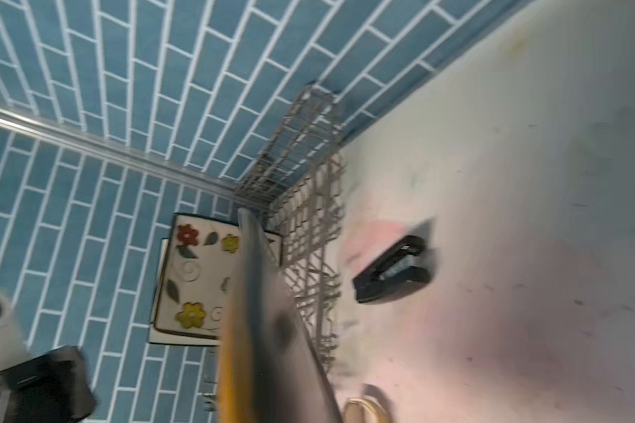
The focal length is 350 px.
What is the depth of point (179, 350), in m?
0.784
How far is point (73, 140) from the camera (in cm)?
73.1
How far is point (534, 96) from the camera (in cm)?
31.3
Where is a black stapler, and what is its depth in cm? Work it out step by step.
Pixel: (392, 277)
Endpoints: (381, 255), (405, 295)
Apparent span = √((405 - 381)² + (295 - 255)²) = 47 px
Actual span ≈ 5.1 cm
Distance = focal length · actual span / apparent span = 350 · 5.1 / 47 = 38.0 cm
